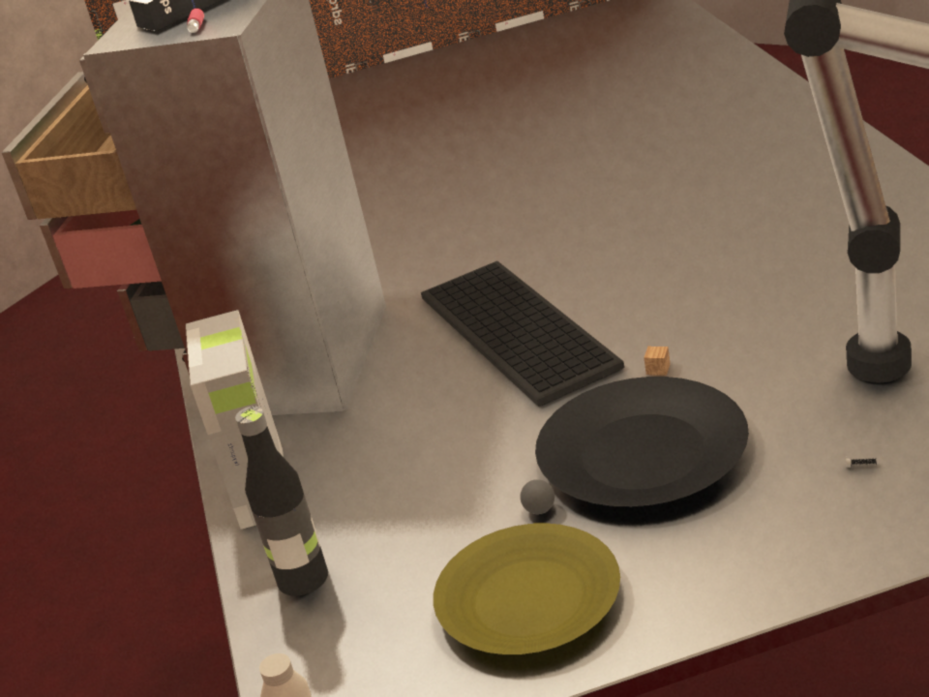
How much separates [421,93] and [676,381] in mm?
1192

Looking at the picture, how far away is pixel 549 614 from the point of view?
4.938 ft

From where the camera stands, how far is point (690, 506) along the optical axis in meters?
1.613

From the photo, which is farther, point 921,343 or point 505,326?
point 505,326

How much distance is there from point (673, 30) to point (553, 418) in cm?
130.6

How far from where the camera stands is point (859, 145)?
62.71 inches

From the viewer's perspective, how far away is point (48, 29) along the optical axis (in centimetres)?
387.1

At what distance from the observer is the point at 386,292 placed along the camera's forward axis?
7.064 ft

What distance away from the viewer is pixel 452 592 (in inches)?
60.85

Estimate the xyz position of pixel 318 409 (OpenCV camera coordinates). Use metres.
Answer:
(-0.194, 0.082, 1.912)

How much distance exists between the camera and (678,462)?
1677 millimetres

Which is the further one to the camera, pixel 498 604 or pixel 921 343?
pixel 921 343

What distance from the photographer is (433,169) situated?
2486 mm

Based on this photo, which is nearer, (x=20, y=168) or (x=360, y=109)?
(x=20, y=168)

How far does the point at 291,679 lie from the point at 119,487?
1841 mm

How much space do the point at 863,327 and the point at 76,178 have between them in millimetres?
980

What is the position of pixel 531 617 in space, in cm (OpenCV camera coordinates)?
(7.1, 28.2, 150.6)
